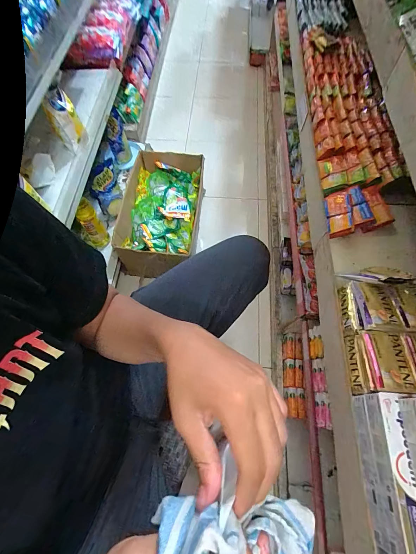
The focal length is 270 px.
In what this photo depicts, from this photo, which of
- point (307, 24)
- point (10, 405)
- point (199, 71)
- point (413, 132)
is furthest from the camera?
point (199, 71)

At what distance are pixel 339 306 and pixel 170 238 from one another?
752 mm

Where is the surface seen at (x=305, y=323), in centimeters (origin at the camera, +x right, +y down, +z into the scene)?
(27.2, 13.0, 76.7)

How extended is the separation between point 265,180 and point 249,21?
112.0cm

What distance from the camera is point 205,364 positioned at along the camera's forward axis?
0.223 m

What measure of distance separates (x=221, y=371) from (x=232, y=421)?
36mm

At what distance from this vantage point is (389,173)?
63.2cm

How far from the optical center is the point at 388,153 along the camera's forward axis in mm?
657

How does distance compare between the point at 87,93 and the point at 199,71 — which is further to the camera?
the point at 199,71

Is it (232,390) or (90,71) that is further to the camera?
(90,71)

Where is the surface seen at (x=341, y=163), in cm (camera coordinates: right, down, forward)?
(31.8, -27.1, 65.2)

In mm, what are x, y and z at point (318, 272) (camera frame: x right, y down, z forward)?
(247, -9, 613)

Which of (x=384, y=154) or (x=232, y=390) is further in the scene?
(x=384, y=154)

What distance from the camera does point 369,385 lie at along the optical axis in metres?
0.421

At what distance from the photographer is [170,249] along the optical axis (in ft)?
3.298

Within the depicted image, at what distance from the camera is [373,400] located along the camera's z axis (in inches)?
15.78

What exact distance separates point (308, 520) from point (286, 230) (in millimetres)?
923

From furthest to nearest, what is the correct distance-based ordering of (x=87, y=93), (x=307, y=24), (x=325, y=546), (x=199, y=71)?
(x=199, y=71) > (x=87, y=93) > (x=307, y=24) > (x=325, y=546)

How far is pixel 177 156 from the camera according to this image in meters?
1.195

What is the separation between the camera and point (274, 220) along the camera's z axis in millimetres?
1168

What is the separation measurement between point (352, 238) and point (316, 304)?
21.3 cm

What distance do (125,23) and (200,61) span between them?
90.3cm

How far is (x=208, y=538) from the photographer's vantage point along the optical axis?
156 millimetres
